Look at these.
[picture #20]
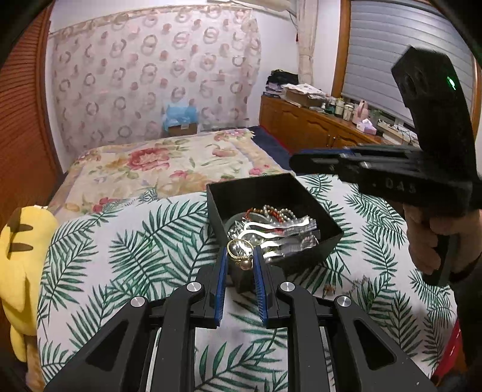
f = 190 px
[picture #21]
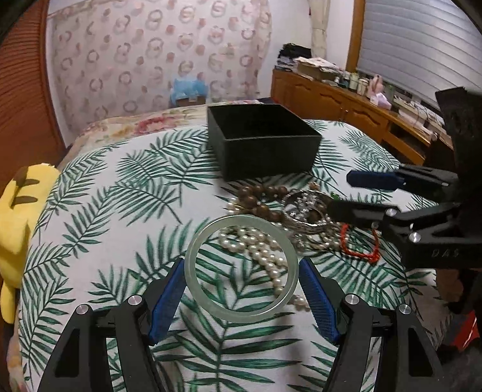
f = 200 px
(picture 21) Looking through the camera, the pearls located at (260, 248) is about 168 millimeters away.
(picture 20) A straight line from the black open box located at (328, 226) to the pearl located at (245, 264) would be 133 millimeters long.
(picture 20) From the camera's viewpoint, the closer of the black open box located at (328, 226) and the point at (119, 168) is the black open box located at (328, 226).
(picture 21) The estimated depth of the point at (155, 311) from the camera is 66 millimeters.
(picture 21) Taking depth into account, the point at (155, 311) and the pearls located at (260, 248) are 115 millimeters apart.
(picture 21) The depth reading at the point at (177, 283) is 93 millimeters.
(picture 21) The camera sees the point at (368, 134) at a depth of 1153 millimeters.
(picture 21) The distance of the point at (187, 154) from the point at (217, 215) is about 127 millimeters.
